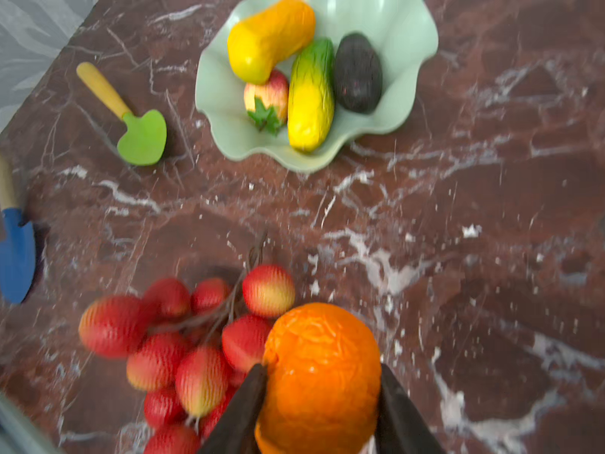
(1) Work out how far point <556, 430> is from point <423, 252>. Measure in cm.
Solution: roughly 13.7 cm
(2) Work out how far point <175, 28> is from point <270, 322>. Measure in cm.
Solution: roughly 46.3 cm
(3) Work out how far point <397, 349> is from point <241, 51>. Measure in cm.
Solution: roughly 27.0 cm
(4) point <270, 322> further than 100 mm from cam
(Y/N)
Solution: Y
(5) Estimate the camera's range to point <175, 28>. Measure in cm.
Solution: roughly 42.0 cm
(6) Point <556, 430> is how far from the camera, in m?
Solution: roughly 0.162 m
